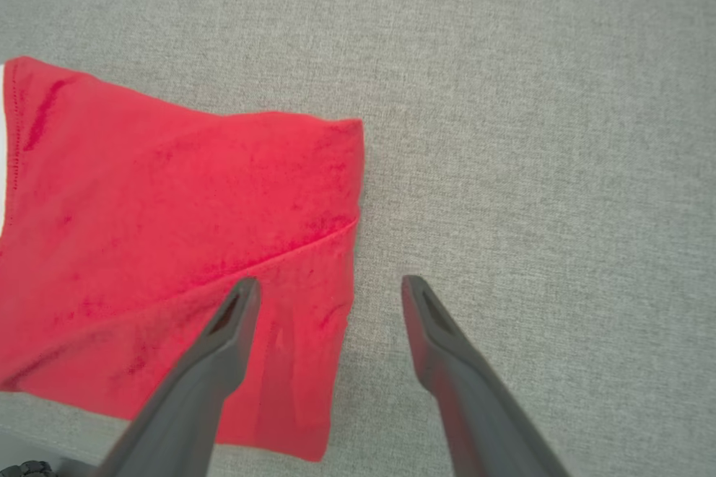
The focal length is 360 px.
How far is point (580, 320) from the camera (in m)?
0.162
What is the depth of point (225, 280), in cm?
15.9
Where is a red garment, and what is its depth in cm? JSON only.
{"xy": [151, 200], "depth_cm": 16.0}
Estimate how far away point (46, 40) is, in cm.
21.6
